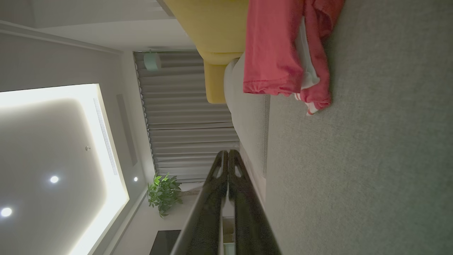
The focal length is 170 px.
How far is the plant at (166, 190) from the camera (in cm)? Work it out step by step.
Physical span ≈ 68.1 cm
Edge pixels: (149, 204), (177, 182)
Apparent span = √((177 - 149)² + (204 - 182)²) = 36 px
Depth = focal length × physical span / apparent span = 170 × 68.1 / 36 = 321.6 cm
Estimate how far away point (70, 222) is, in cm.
208.6
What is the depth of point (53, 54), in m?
1.94
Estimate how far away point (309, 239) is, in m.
0.21
